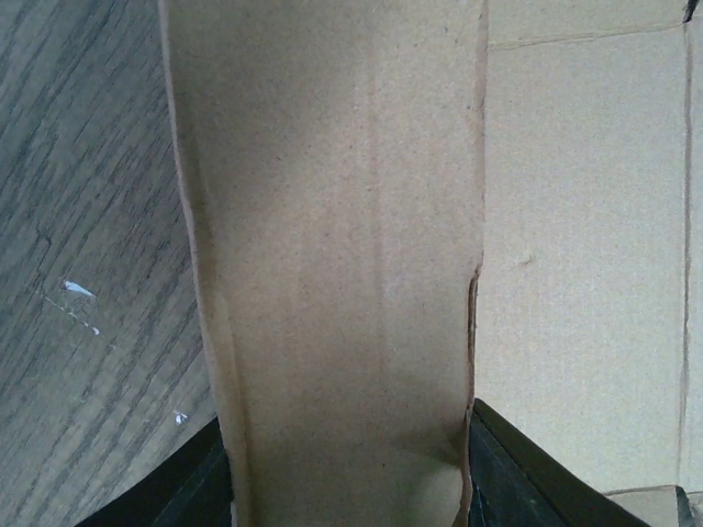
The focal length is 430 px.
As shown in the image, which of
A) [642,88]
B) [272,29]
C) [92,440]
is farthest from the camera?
[92,440]

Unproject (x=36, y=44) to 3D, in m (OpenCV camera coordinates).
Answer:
(-0.111, -0.077, 0.147)

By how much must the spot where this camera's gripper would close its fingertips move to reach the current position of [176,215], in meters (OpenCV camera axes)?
(-0.067, -0.054, 0.062)

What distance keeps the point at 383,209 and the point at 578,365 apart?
0.449 ft

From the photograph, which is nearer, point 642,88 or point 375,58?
point 375,58

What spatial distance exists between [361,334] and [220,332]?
2.3cm

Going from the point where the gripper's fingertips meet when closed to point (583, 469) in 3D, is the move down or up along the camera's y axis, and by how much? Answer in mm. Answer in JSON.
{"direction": "down", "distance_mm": 48}

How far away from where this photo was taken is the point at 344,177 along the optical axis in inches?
2.61

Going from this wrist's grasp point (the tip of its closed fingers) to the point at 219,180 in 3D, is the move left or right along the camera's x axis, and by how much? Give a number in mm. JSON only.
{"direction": "left", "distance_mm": 21}

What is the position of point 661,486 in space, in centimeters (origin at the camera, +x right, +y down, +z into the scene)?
(12.6, 9.1, 17.5)

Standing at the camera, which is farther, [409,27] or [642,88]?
[642,88]

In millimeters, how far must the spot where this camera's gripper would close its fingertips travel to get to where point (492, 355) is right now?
88

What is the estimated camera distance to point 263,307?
2.69 inches

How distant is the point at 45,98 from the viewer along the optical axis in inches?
5.93

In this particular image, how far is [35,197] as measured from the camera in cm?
15.7

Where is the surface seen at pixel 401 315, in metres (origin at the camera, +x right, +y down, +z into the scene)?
(0.007, 0.008, 0.071)

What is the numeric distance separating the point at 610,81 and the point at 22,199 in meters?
0.21

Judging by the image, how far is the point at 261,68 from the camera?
0.06 meters

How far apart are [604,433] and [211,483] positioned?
0.546 ft

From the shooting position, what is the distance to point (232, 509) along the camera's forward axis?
0.251 feet

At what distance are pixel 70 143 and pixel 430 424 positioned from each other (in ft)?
0.52

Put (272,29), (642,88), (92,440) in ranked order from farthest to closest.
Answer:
(92,440), (642,88), (272,29)

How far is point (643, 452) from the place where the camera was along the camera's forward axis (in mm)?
173

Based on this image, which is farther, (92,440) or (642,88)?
(92,440)

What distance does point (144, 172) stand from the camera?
155 mm

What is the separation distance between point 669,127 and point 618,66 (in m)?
0.03

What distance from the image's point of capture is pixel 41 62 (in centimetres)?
14.9
